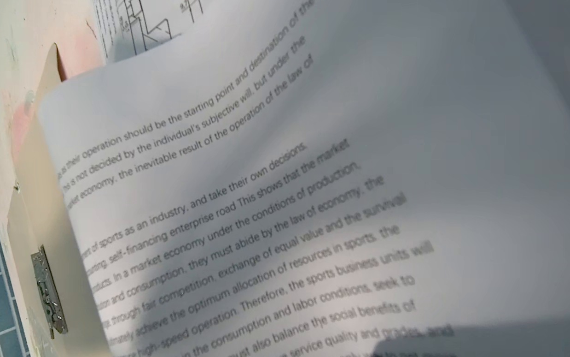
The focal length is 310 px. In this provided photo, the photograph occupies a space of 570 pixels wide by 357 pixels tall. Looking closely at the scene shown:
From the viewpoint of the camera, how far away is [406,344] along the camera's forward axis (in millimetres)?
90

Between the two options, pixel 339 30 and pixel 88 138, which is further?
pixel 88 138

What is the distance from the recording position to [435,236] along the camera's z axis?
8.3cm

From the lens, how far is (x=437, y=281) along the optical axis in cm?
8.4

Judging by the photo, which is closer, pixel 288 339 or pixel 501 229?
pixel 501 229

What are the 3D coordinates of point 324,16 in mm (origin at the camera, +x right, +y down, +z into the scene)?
(10, -42, 93)

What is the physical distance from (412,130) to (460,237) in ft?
0.085

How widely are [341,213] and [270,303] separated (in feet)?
0.134

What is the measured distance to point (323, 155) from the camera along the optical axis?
0.097 metres

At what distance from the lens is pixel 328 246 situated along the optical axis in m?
0.100

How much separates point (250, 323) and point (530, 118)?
9.3cm

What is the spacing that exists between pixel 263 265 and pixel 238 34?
0.255ft

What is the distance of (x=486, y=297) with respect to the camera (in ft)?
0.258

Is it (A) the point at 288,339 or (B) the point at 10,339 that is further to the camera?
(B) the point at 10,339

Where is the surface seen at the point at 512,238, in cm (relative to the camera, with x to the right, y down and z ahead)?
(4.7, 1.2, 7.5)

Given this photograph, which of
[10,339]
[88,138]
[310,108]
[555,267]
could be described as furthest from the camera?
[10,339]

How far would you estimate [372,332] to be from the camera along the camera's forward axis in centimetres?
9.5

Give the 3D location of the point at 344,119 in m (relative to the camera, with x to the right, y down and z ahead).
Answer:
(0.016, -0.015, 0.093)

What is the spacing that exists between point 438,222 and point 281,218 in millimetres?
46

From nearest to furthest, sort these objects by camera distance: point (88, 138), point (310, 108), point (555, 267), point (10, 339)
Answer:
point (555, 267), point (310, 108), point (88, 138), point (10, 339)

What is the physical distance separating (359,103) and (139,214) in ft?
0.289

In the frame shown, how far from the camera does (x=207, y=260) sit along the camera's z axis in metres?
0.114

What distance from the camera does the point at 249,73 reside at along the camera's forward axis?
11.0 cm
